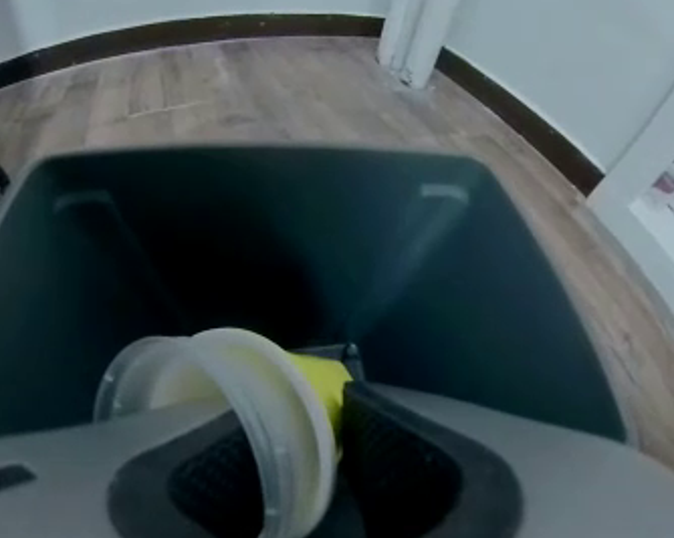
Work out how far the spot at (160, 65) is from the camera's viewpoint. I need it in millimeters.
It's about 710 mm away.
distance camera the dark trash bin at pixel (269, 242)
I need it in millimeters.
It's about 192 mm away.
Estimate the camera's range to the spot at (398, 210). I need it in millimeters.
It's about 192 mm away.
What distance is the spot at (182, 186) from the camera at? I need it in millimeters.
It's about 145 mm away.
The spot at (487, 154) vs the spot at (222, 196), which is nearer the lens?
Should be the spot at (222, 196).
